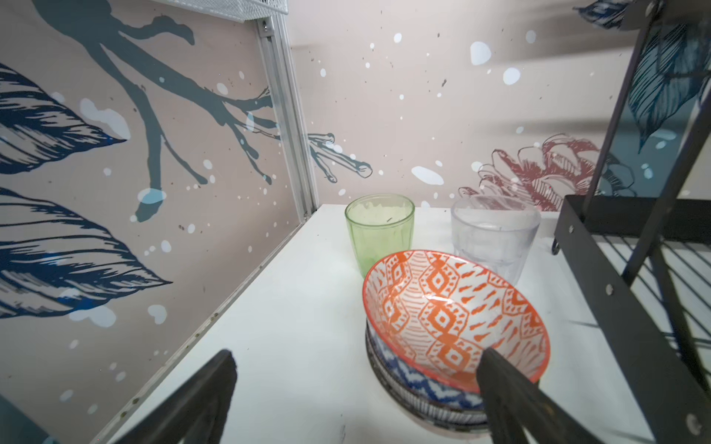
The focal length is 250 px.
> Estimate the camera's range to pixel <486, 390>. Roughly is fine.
9 cm
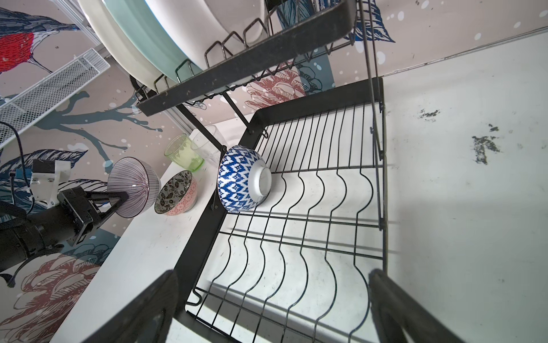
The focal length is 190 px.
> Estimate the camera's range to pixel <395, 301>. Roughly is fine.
7 cm
